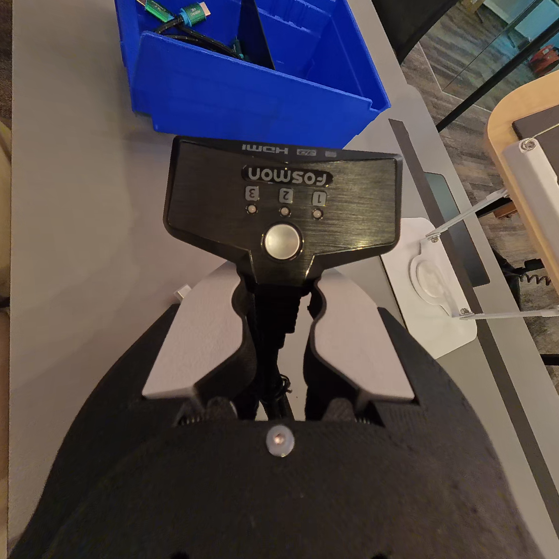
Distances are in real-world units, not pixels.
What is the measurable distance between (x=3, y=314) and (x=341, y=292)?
0.312 meters

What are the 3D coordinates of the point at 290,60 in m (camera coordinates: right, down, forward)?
(0.018, -0.367, 0.394)

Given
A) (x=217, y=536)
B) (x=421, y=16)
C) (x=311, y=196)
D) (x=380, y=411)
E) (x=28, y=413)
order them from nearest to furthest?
(x=217, y=536), (x=380, y=411), (x=311, y=196), (x=28, y=413), (x=421, y=16)

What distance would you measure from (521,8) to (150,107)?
22.263 feet

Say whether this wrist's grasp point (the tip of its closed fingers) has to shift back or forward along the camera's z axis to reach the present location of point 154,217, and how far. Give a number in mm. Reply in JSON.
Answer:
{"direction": "forward", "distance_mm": 98}

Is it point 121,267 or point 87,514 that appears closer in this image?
point 87,514

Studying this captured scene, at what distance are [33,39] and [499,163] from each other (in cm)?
51.1

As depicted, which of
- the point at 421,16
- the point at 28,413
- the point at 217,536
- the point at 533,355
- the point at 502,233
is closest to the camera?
the point at 217,536

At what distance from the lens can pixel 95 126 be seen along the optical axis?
243 mm

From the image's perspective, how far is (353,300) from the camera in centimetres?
9.5

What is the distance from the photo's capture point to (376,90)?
312 mm

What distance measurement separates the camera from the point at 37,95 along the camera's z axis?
229mm

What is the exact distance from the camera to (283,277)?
0.101 m

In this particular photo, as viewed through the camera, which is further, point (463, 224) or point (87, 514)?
point (463, 224)

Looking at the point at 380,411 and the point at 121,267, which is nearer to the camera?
the point at 380,411

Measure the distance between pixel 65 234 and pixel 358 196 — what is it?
0.245 m

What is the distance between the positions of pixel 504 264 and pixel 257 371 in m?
2.147

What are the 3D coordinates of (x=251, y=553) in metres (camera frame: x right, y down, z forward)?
(-0.004, 0.042, 0.036)

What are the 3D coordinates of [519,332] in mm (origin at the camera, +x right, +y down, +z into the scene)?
(472, 105, 461)

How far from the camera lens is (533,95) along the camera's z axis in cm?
25.2

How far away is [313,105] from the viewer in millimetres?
273

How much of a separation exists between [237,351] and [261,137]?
313 mm

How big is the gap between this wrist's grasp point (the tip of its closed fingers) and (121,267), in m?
0.162

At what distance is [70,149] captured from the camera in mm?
227

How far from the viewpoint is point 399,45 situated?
853 mm

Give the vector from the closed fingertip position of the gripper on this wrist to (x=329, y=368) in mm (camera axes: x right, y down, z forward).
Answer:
(14, 36, -75)

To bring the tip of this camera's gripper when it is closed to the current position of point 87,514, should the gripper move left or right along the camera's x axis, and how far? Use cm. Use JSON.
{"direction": "left", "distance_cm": 3.2}
